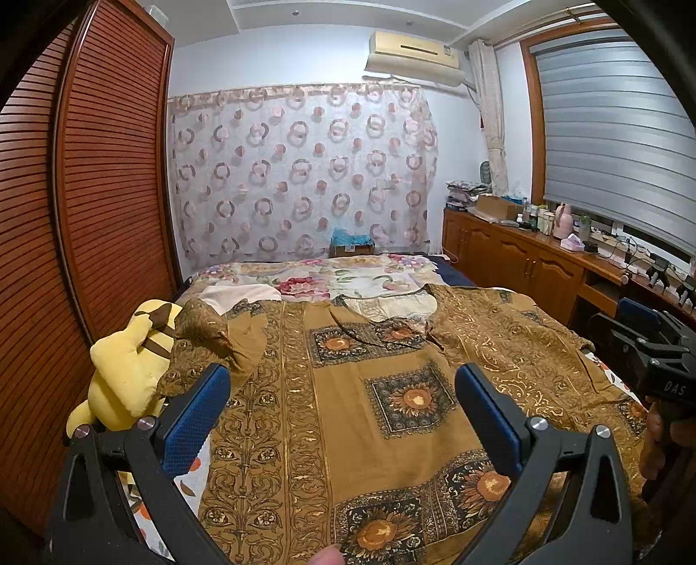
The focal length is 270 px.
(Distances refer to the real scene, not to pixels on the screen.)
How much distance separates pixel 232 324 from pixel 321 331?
0.141 m

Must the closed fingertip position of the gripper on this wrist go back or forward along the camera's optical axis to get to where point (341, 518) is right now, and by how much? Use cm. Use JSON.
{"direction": "forward", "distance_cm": 3.2}

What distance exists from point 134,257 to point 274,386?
966 mm

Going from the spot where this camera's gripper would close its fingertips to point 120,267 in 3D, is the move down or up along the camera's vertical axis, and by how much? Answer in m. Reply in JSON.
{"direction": "up", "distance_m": 0.131}

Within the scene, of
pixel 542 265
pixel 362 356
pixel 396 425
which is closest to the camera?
pixel 396 425

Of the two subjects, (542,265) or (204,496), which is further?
(542,265)

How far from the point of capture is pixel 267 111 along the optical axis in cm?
172.9

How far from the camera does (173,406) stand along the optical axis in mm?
73

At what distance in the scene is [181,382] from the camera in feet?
0.949

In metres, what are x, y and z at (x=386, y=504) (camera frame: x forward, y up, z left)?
(0.169, -0.173, -0.036)

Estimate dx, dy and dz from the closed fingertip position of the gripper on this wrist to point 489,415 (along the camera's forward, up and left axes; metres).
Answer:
(-0.056, -0.007, -0.050)

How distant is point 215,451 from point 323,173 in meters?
2.113

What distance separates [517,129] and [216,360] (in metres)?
2.468

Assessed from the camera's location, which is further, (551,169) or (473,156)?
(473,156)

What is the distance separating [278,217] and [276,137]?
0.672 meters

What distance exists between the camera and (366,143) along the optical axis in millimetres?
1949

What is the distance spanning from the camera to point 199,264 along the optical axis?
2.121m

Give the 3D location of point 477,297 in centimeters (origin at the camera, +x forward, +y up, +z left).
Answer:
(51.6, -1.0, -28.6)

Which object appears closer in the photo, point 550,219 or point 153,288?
point 153,288

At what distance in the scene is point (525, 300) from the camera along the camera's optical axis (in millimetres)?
492

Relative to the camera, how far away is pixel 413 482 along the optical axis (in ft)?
0.606

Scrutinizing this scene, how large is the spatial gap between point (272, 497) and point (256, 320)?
27.0cm

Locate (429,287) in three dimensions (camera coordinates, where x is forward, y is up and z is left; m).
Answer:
(0.548, 0.011, -0.184)

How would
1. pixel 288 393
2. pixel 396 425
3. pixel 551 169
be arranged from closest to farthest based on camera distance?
pixel 396 425, pixel 288 393, pixel 551 169

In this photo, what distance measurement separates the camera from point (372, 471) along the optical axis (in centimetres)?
20.6

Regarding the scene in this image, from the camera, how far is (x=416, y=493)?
0.564 feet

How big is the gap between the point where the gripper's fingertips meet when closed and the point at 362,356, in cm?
24.7
